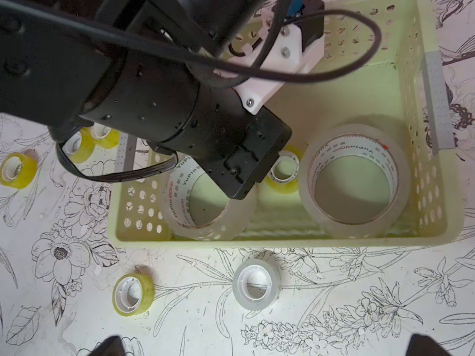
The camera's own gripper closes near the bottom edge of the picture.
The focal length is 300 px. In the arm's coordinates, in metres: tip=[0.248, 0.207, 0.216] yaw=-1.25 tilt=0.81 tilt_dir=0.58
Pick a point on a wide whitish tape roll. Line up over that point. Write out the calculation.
Wide whitish tape roll: pixel (349, 140)
Going straight down, the gripper lands at: (325, 312)
Offset right in the image ~ 0.033 m
Offset up in the image ~ 0.148 m
Image right, in the arm's axes = (cos(yaw), sin(yaw)) = (cos(-1.25), sin(-1.25)) = (0.315, -0.949)
Image up, in the arm's axes = (-sin(yaw), cos(yaw)) = (0.949, 0.315)
Move = offset right * image right + offset up * image up = 0.033 * (0.315, -0.949) + 0.148 * (0.949, 0.315) = (0.151, 0.015) m
Target = tip + move = (0.248, 0.207) + (0.151, 0.015) = (0.399, 0.222) m
Distance to move = sqrt(0.151**2 + 0.015**2) = 0.152 m
Lined up to begin with (within 0.02 m)? 0.152 >= 0.02, so no
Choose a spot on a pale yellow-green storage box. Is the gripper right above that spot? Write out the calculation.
Pale yellow-green storage box: pixel (384, 96)
Going straight down, the gripper lands at: (325, 312)
Offset right in the image ~ 0.076 m
Offset up in the image ~ 0.210 m
Image right, in the arm's axes = (cos(yaw), sin(yaw)) = (cos(-1.25), sin(-1.25)) = (0.315, -0.949)
Image up, in the arm's axes = (-sin(yaw), cos(yaw)) = (0.949, 0.315)
Move = offset right * image right + offset up * image up = 0.076 * (0.315, -0.949) + 0.210 * (0.949, 0.315) = (0.223, -0.006) m
Target = tip + move = (0.248, 0.207) + (0.223, -0.006) = (0.471, 0.201) m
Distance to move = sqrt(0.223**2 + (-0.006)**2) = 0.223 m
Lined up (within 0.02 m)? 0.223 >= 0.02, so no
